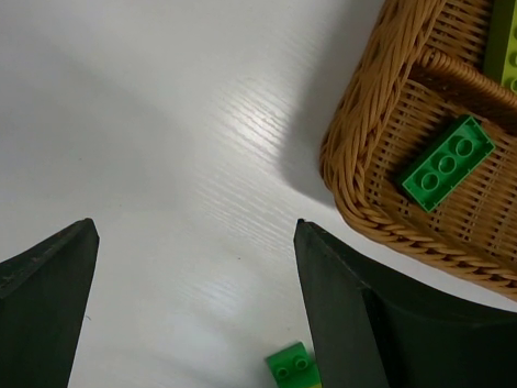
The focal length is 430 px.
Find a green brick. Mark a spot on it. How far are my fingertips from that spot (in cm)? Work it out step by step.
Where the fingertips would meet: pixel (194, 229), depth: about 14.9 cm
Green brick: pixel (464, 145), depth: about 29.2 cm
Ahead = object depth - fingertip depth = 29.2 - 14.9 = 14.3 cm
Right of the fingertips: about 17.9 cm
Down from the fingertips: about -3.9 cm
Total distance = sqrt(ahead^2 + right^2 + down^2) = sqrt(14.3^2 + 17.9^2 + (-3.9)^2) = 23.2 cm
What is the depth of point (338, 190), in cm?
24.4
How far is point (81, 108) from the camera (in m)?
0.28
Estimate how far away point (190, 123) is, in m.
0.28
